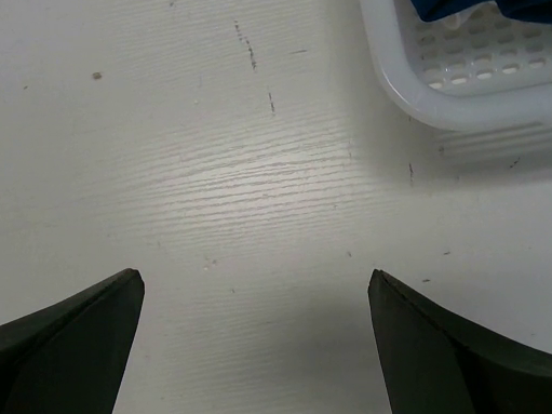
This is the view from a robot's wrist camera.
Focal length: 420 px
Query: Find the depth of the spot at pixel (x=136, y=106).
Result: Around 29.8 cm.
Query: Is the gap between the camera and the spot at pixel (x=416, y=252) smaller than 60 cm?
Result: Yep.
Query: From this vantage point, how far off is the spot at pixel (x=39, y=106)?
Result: It's roughly 30.6 cm from the lens.
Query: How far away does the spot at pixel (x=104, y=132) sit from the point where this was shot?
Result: Close to 30.0 cm.
